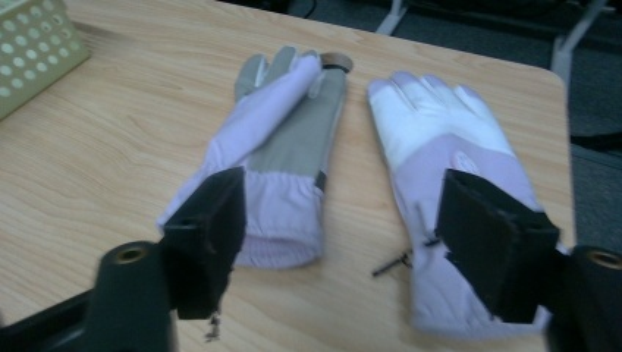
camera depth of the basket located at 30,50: 13.0 in
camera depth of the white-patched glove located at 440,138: 9.9 in
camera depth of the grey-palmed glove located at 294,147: 10.5 in
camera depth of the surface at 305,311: 8.4 in
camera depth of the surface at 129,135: 12.4 in
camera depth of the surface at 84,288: 8.9 in
